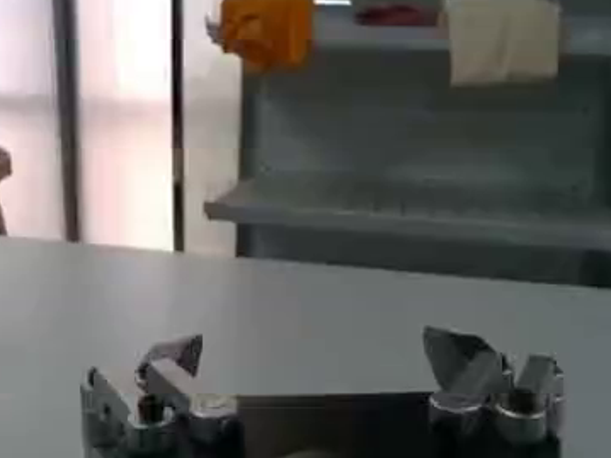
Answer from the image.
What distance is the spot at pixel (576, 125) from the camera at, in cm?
The spot at pixel (576, 125) sits 137.6 centimetres from the camera.
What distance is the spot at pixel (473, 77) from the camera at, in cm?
The spot at pixel (473, 77) sits 104.4 centimetres from the camera.
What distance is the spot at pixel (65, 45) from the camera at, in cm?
The spot at pixel (65, 45) sits 181.8 centimetres from the camera.
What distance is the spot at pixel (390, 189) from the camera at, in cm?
The spot at pixel (390, 189) sits 136.3 centimetres from the camera.
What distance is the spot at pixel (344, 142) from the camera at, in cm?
The spot at pixel (344, 142) sits 148.6 centimetres from the camera.
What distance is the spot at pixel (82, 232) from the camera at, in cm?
The spot at pixel (82, 232) sits 197.0 centimetres from the camera.
